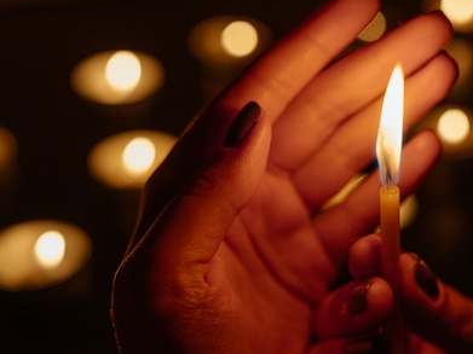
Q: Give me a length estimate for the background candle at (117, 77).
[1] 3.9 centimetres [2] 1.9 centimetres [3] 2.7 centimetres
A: [1]
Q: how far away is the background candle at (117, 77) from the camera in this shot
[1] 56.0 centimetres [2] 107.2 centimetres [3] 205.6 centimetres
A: [1]
